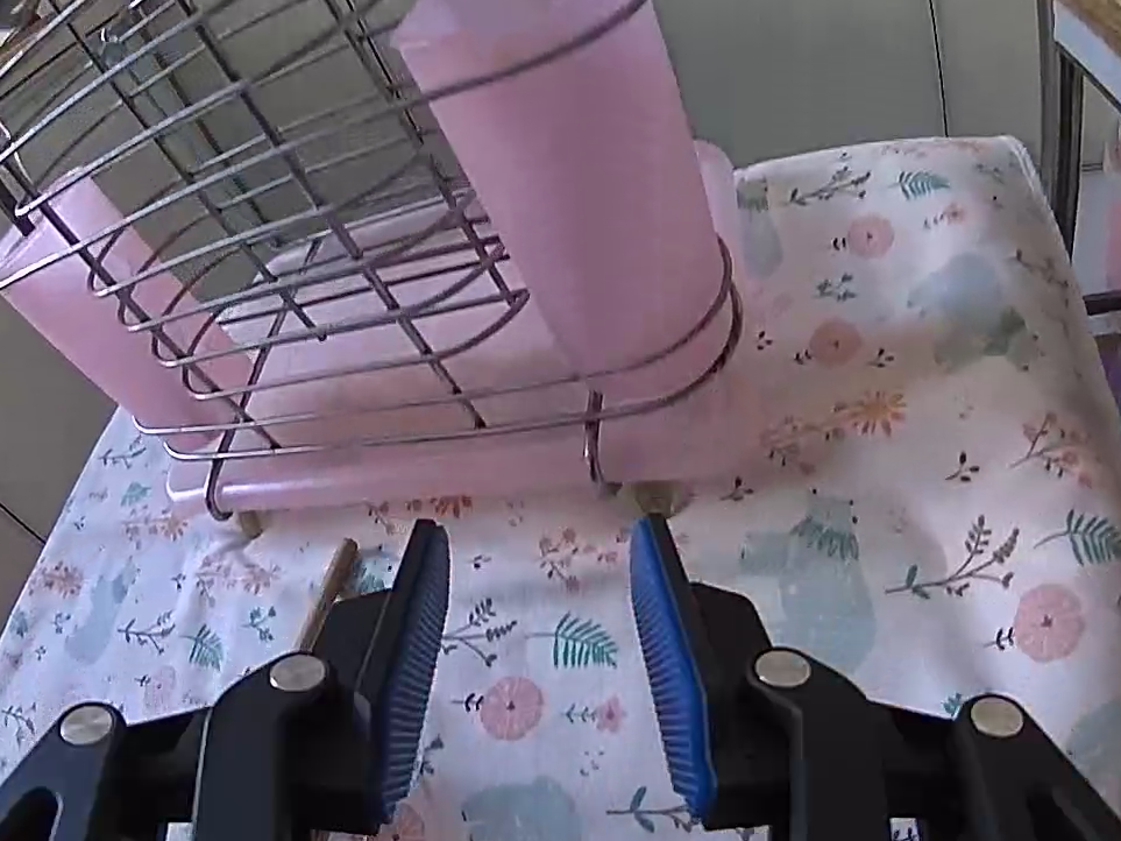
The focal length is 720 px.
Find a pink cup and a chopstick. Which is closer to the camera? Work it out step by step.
Pink cup: at (579, 157), depth ≈ 15.4 cm
Chopstick: at (339, 573), depth ≈ 25.8 cm
Comparison: 15.4 < 25.8
Closer to the camera: pink cup
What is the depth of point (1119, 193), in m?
0.584
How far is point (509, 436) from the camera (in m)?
0.236
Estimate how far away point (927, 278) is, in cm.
24.3
